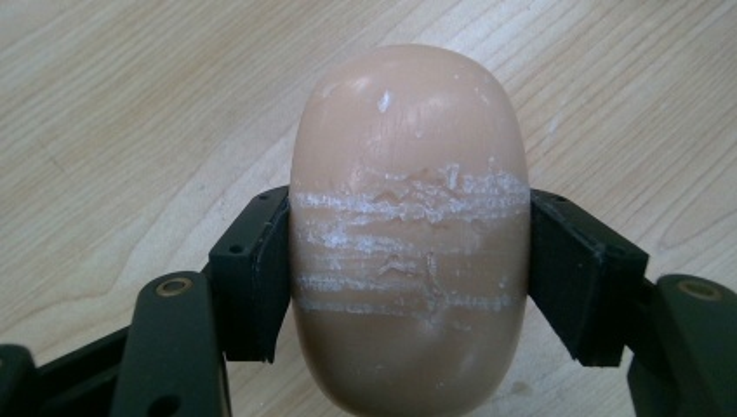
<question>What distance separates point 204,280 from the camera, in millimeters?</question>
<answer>It's 70 mm away.</answer>
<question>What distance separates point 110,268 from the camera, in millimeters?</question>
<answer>It's 141 mm away.</answer>
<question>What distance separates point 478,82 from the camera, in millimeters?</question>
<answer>It's 84 mm away.</answer>
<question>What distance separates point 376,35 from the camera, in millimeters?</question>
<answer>It's 142 mm away.</answer>
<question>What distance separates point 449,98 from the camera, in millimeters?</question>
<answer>It's 80 mm away.</answer>
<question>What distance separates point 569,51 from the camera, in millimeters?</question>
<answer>It's 142 mm away.</answer>
